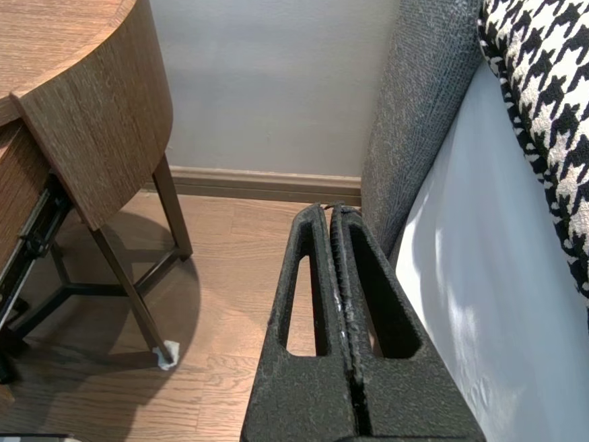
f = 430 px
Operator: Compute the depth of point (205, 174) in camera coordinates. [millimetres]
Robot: Looks like 945 millimetres.
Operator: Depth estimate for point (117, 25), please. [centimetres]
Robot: It's roughly 31 centimetres from the lens.
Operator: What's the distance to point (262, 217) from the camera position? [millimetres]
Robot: Roughly 1082 millimetres.
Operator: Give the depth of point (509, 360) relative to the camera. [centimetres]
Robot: 24 centimetres or so.
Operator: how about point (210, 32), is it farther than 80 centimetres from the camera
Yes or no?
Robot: No.
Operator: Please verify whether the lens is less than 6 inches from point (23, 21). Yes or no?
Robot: No.
